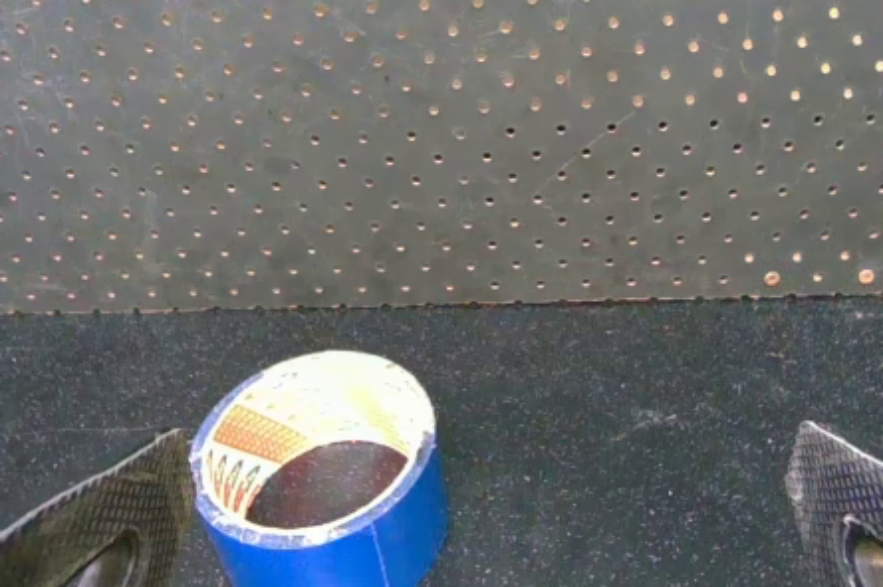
Question: If someone slid the blue tape roll at pixel (372, 548) farther out on the gripper's same side, would it move right or left as seen by the camera?
Answer: left

Question: Looking through the wrist camera, on which side of the gripper would you not find the blue tape roll at pixel (372, 548): right or left?
Answer: right

